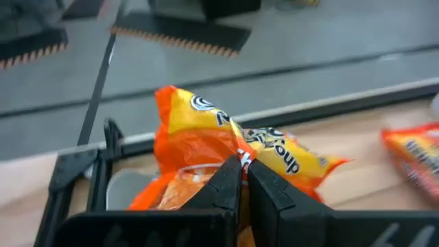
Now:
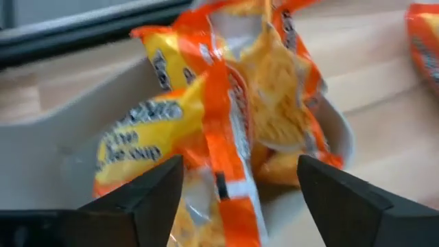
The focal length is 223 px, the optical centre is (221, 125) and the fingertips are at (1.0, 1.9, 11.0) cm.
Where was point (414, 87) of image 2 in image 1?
[400, 184]
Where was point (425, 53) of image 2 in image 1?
[401, 161]
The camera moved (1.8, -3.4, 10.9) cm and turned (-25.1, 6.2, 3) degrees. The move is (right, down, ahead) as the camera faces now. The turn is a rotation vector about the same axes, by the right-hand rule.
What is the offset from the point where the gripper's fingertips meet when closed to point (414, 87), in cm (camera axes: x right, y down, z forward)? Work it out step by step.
Match in image 1: (400, 184)
Lens distortion: small
Without the rotation = (400, 184) rotated by (25.1, -6.2, -3) degrees = (362, 76)
Shift in x = 362 - 414 = -52 px
Pixels from centre = 362 - 221 = 141 px
Depth = (focal length * move right - pixels from centre * move ahead) / shift = (223 * 1.8 - 141 * 10.9) / (-52) = (401.4 - 1536.9) / (-52) = -1135.5 / (-52) = 21.8 cm
Right of the camera: about 19.1 cm
Down from the camera: about -3.8 cm
Offset = (right, down, depth) - fingertips = (19.1, -3.8, 21.8) - (1.0, 1.9, 11.0) = (18.1, -5.7, 10.8) cm
If I closed now, would that point be between the fingertips? no
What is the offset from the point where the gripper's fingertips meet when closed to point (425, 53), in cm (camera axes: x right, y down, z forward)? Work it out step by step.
Match in image 1: (401, 161)
Lens distortion: small
Without the rotation = (401, 161) rotated by (25.1, -6.2, -3) degrees = (368, 54)
Shift in x = 368 - 425 = -57 px
Pixels from centre = 368 - 221 = 147 px
Depth = (focal length * move right - pixels from centre * move ahead) / shift = (223 * 1.8 - 147 * 10.9) / (-57) = (401.4 - 1602.3) / (-57) = -1200.9 / (-57) = 21.1 cm
Right of the camera: about 19.6 cm
Down from the camera: about -6.9 cm
Offset = (right, down, depth) - fingertips = (19.6, -6.9, 21.1) - (1.0, 1.9, 11.0) = (18.6, -8.8, 10.1) cm
If I closed now, would that point be between the fingertips? no
